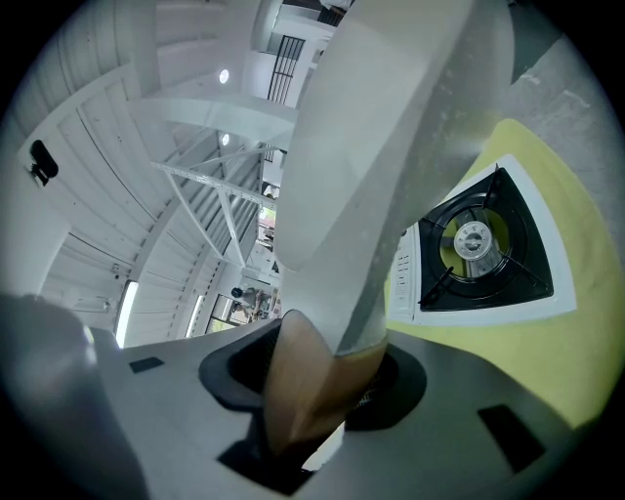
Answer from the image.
1. Tell me the distance between the surface at [212, 183] and the surface at [436, 229]. Report lengths in cm. Return JSON.
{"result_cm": 99}
2. Need depth of the surface at [238, 125] from the camera. Report lengths in cm. Return JSON.
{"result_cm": 77}
3. Give me the difference in range between the surface at [183, 179] and the surface at [436, 229], the first being farther. Report lengths in cm. Return JSON.
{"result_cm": 55}
